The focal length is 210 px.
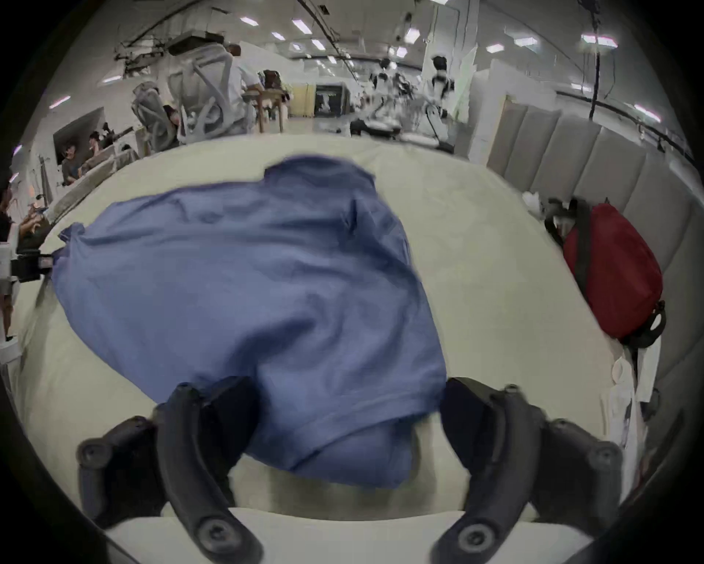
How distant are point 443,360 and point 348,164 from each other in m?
0.273

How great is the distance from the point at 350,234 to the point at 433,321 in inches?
4.28

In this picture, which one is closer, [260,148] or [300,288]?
[300,288]

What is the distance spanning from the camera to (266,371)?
10.5 cm

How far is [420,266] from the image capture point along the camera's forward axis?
0.656 feet

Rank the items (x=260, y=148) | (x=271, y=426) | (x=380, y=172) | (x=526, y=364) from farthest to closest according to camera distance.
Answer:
(x=260, y=148) > (x=380, y=172) > (x=526, y=364) > (x=271, y=426)

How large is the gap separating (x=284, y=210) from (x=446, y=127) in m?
2.905

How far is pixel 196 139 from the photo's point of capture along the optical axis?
86.3 cm

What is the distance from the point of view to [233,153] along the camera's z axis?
17.92 inches

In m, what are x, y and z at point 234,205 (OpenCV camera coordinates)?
(-0.140, -0.092, 0.214)

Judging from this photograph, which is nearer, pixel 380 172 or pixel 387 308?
pixel 387 308

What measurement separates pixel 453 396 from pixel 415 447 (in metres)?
0.045

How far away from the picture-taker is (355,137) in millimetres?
670

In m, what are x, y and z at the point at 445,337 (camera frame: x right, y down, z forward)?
(0.072, 0.043, 0.148)

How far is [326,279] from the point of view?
0.501 ft

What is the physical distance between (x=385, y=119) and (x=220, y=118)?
3.149 m

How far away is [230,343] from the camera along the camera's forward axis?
0.106 meters

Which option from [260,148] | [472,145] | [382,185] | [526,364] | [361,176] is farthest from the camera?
[472,145]

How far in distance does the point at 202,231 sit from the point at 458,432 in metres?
0.262

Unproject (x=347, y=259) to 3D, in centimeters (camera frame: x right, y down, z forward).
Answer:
(-0.4, -1.9, 17.2)

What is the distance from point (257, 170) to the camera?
1.130 feet

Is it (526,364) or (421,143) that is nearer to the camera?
(526,364)

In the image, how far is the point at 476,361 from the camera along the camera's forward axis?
0.135 m
